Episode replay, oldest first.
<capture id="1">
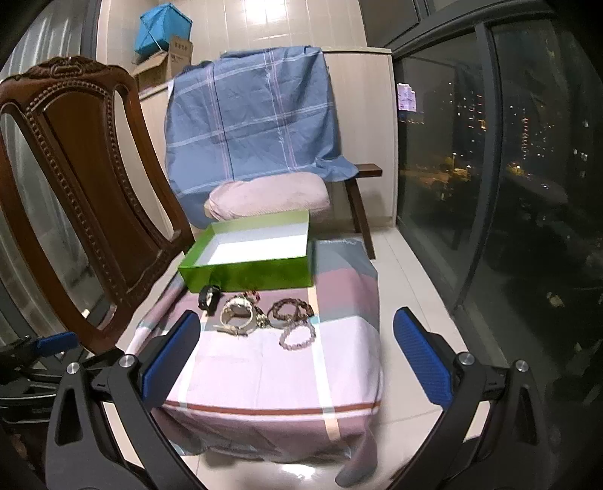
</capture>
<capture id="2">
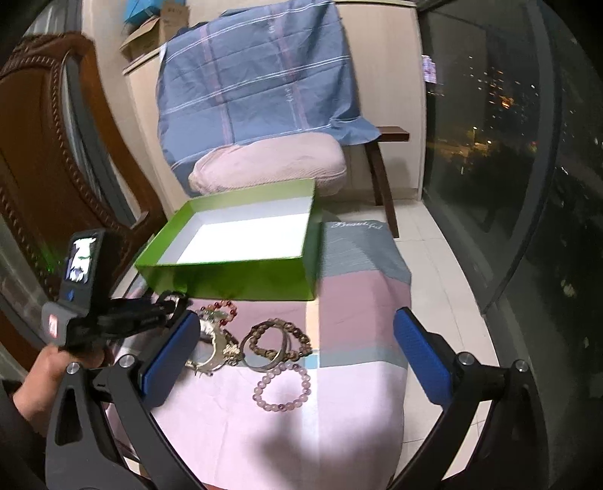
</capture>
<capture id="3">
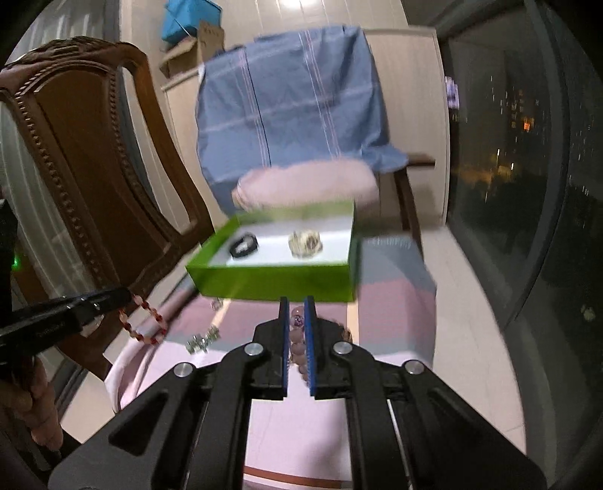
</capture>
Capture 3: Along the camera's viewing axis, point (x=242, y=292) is 36.1 cm out.
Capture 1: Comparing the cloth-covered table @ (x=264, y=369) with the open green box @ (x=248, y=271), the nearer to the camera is the cloth-covered table.
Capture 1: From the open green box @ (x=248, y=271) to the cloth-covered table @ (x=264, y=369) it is 18.8 cm.
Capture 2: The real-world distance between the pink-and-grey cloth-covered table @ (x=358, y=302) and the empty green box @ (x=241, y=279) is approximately 14.3 cm.
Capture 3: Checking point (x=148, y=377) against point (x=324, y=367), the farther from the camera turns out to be point (x=148, y=377).
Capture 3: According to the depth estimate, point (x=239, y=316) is 34.3 cm from the camera.
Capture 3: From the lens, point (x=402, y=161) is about 83.6 cm away.
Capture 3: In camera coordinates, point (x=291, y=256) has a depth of 45.5 cm.
